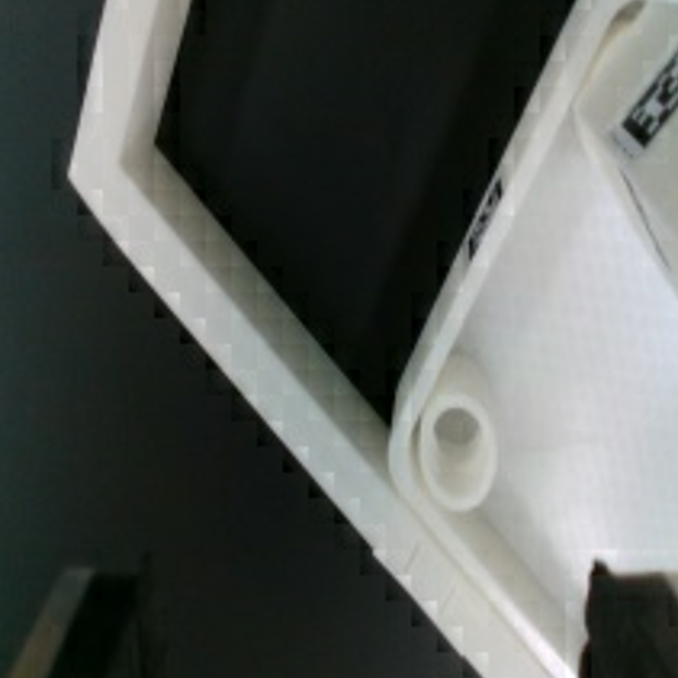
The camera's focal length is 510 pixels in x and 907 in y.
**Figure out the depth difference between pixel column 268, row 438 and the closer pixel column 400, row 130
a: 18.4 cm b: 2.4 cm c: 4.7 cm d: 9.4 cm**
c

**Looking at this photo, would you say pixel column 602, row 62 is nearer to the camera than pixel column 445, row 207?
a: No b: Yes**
b

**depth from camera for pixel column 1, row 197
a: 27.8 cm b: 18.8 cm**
a

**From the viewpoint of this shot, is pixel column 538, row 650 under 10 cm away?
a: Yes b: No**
b

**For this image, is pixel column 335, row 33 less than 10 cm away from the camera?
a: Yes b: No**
b

